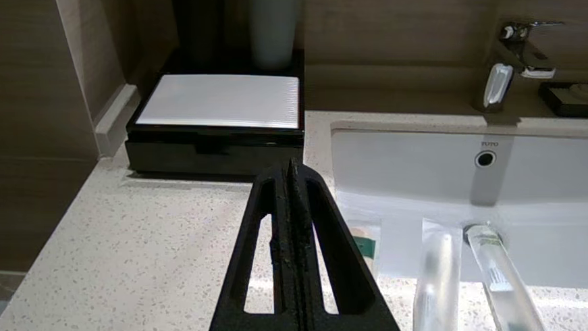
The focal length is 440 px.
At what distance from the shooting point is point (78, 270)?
42.2cm

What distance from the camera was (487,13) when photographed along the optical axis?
27.73 inches

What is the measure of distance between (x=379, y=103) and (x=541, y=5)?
26.5cm

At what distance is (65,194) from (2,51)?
217 mm

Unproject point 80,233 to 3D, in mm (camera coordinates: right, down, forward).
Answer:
(-238, 75, 464)

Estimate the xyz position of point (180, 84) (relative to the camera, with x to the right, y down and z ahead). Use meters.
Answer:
(-0.161, -0.114, 0.617)

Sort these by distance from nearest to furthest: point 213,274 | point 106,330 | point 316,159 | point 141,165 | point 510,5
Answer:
point 106,330 < point 213,274 < point 141,165 < point 316,159 < point 510,5

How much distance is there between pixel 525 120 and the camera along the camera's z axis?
69.7cm

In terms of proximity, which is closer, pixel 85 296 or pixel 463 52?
pixel 85 296

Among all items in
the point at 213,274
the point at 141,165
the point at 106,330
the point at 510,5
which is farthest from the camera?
the point at 510,5

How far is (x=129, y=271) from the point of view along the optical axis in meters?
0.42

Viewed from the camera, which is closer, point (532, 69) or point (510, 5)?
point (532, 69)

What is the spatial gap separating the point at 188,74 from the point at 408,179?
37.7 centimetres

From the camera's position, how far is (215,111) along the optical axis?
0.55 m

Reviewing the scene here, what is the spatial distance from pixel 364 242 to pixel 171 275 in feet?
0.66

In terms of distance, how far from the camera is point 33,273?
0.42m

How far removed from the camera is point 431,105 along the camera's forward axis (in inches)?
28.51

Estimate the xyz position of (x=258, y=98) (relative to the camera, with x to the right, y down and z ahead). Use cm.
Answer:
(-4.8, -8.8, 58.8)

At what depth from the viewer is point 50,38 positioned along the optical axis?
1.585ft

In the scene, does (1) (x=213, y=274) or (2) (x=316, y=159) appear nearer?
(1) (x=213, y=274)

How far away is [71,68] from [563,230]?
0.73m

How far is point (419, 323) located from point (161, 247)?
265 mm

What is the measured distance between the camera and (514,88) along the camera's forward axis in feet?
2.47
